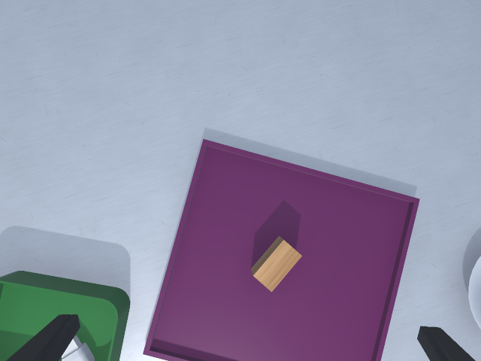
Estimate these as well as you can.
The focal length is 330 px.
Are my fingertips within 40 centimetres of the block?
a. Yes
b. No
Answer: a
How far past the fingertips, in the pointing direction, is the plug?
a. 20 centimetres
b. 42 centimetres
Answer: a
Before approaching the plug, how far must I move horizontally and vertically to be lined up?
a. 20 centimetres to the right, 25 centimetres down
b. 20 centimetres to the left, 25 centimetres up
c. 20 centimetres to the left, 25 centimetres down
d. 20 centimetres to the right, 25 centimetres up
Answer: c
